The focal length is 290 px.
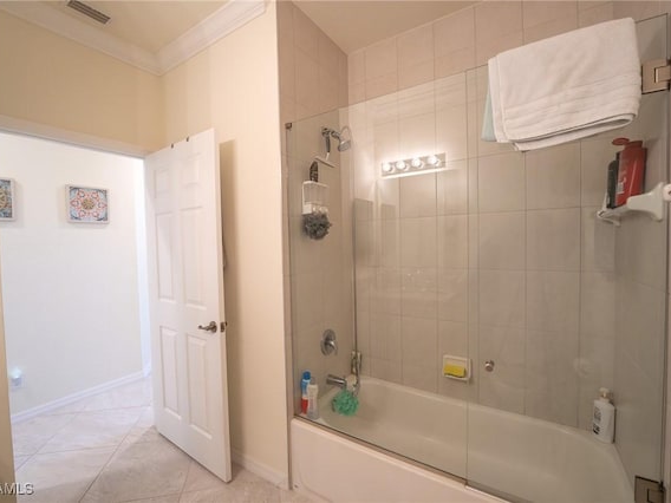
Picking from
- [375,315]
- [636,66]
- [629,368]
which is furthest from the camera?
[375,315]

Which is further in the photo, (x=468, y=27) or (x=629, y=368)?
(x=468, y=27)

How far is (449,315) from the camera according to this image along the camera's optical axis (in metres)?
1.75

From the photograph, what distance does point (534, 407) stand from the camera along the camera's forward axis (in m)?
1.57

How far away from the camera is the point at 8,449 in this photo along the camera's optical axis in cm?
93

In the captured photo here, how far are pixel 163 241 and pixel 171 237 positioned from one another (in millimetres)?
112

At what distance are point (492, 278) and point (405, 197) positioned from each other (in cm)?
68

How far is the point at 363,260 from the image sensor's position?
1978 mm

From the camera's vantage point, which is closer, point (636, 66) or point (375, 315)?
point (636, 66)

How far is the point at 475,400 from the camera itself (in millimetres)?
1685

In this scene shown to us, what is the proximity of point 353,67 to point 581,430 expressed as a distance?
97.8 inches

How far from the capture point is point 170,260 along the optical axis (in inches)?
72.0

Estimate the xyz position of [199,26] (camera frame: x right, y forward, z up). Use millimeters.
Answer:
(-803, 1684, 1318)

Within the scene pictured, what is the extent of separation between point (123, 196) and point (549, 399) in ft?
12.1

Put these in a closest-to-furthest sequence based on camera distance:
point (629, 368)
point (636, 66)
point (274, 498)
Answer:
point (636, 66) < point (629, 368) < point (274, 498)

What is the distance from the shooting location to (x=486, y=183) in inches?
63.0

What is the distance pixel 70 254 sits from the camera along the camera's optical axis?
2469 millimetres

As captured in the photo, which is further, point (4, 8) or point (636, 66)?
point (4, 8)

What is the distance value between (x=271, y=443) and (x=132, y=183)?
274cm

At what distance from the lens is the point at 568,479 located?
1353mm

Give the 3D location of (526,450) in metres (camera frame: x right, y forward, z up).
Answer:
(0.96, 1.50, -1.01)

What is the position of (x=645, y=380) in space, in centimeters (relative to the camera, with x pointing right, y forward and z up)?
(113, 109, -47)

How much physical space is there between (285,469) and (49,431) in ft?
6.11
